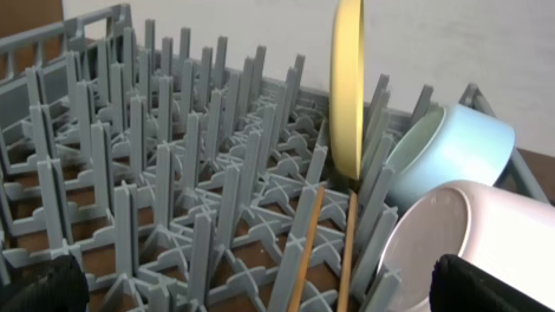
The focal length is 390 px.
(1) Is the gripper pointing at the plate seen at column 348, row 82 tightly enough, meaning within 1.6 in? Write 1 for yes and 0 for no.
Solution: 0
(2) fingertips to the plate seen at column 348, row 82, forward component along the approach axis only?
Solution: ~8.5 in
